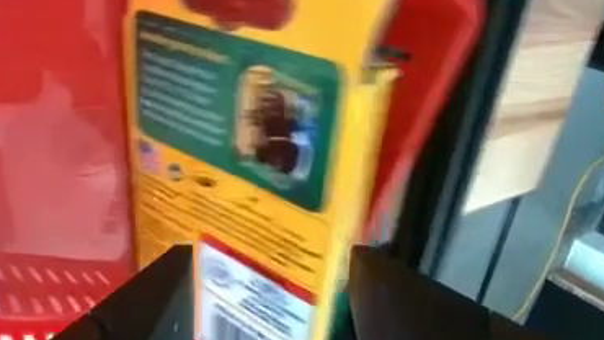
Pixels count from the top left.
teleop check: sideways distance from claw to the yellow-and-green flat pack near column 257, row 167 (cm)?
=> left 0.4 cm
how much distance between gripper fingers and the red basket near column 20, row 133
Report lengths in cm.
=> 8.3 cm
how far forward must the claw go to be level with the yellow-and-green flat pack near column 257, row 167
Report lengths in cm.
=> 2.7 cm
